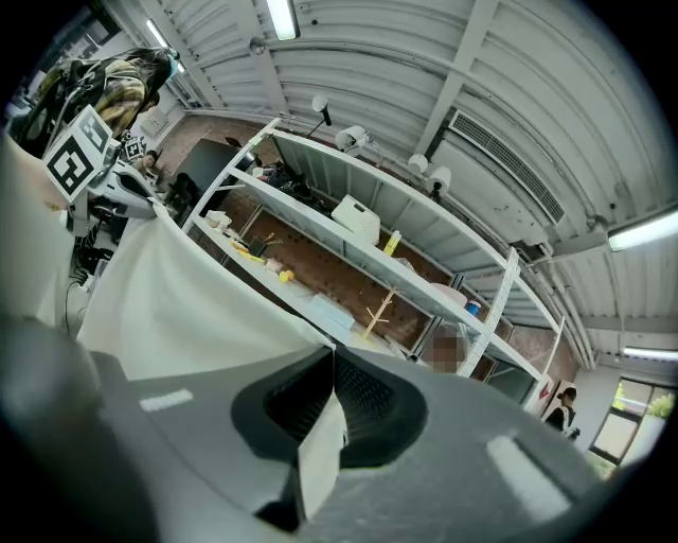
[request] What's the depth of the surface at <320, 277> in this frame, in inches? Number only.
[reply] 54.8
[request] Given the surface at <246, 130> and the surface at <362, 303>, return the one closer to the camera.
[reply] surface at <362, 303>
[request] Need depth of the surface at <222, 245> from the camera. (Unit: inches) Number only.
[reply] 31.3
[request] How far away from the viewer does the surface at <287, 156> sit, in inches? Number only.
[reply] 46.0
